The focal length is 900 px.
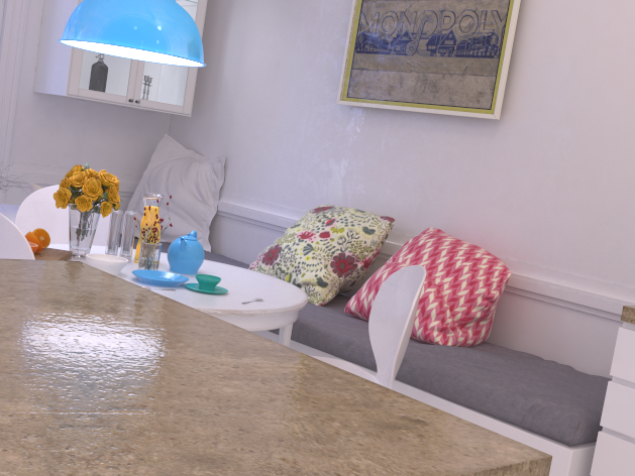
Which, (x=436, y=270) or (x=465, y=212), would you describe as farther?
(x=465, y=212)

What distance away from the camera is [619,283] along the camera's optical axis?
3.43 m

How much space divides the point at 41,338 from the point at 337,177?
3.39 m

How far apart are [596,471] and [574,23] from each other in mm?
1809

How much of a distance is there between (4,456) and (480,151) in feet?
10.9

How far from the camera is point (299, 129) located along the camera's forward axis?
477 centimetres

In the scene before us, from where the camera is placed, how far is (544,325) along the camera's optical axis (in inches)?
144

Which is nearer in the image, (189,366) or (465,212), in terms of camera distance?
(189,366)

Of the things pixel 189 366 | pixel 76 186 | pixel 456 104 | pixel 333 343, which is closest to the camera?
pixel 189 366

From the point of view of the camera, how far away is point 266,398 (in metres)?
1.11

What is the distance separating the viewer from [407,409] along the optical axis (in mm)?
1163

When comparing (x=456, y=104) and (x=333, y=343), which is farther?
(x=456, y=104)

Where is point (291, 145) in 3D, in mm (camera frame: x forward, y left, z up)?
(4808, 142, 496)

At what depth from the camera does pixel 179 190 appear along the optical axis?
17.2ft

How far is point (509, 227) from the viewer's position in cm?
379

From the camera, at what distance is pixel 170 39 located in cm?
322

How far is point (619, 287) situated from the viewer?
11.2ft

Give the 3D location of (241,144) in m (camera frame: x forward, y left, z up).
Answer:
(5.12, 0.43, 0.54)

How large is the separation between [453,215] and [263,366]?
284cm

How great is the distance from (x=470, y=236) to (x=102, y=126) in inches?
98.1

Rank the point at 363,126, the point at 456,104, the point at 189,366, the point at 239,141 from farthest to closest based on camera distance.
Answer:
the point at 239,141 → the point at 363,126 → the point at 456,104 → the point at 189,366

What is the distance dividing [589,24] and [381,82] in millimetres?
1042

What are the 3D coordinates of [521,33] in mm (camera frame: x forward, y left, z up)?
(3796, -853, 857)
